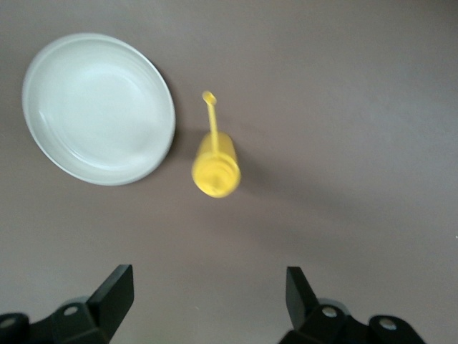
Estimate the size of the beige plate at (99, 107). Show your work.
Physical size ≈ 20.0 cm
Opposite edges: (54, 162), (143, 54)
Size in the image = √((143 − 54)² + (162 − 54)²) = 140 px
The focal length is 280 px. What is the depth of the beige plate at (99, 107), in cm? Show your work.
Depth = focal length × physical size / size in the image = 280 × 20.0 / 140 = 40.0 cm
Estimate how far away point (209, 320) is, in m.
0.518
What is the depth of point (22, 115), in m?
0.393
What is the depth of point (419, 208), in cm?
46.7
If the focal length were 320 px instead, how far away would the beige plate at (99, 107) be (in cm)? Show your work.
Depth = focal length × physical size / size in the image = 320 × 20.0 / 140 = 45.7 cm
